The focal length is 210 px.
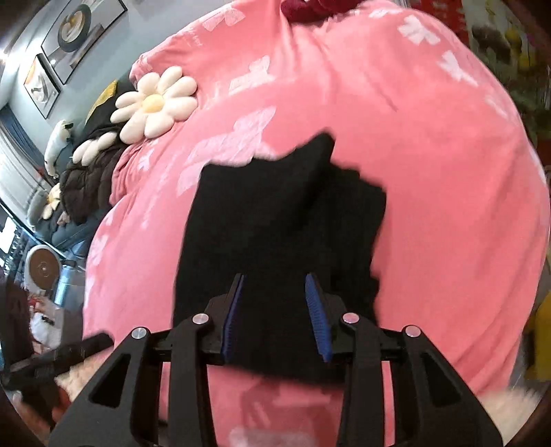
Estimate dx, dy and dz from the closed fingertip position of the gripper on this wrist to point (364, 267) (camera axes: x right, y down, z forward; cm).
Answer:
(8.3, 0.5, 5.6)

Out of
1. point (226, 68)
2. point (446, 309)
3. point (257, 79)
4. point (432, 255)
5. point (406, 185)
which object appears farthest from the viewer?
point (226, 68)

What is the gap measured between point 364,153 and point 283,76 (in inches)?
22.42

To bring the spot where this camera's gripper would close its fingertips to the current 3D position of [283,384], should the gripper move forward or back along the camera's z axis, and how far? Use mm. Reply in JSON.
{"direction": "forward", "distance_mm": 32}

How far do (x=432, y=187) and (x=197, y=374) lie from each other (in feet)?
0.98

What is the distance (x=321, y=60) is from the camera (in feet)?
1.80

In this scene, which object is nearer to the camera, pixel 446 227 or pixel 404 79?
pixel 446 227

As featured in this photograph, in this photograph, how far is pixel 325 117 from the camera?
36.7 centimetres

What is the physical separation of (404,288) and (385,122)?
29.8 cm

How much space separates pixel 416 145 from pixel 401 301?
0.24 metres

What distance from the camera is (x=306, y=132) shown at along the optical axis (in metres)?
0.34

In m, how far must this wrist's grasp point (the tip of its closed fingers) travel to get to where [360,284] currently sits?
0.09

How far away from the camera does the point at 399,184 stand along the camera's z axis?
0.24 metres

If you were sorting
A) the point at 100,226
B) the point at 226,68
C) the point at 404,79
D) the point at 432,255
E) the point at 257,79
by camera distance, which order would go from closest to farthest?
the point at 432,255 → the point at 404,79 → the point at 100,226 → the point at 257,79 → the point at 226,68

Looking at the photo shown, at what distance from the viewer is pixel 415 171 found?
240mm

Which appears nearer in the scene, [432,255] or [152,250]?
[432,255]

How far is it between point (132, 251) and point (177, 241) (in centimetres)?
15.0

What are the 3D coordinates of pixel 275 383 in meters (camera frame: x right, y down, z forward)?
(0.000, 0.158, 0.164)

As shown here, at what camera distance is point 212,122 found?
0.54 m

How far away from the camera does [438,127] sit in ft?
0.80

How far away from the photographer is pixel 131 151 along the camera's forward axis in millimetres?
781

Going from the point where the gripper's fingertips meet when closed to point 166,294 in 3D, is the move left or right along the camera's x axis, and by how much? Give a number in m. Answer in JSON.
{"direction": "left", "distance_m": 0.154}

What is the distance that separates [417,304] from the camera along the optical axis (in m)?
0.16

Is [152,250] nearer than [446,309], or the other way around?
[446,309]

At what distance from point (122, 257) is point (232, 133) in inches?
14.42

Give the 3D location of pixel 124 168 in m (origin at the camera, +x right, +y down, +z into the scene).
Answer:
(-0.680, -0.250, 0.751)

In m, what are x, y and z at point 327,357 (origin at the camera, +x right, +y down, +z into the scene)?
(0.019, 0.048, 0.063)
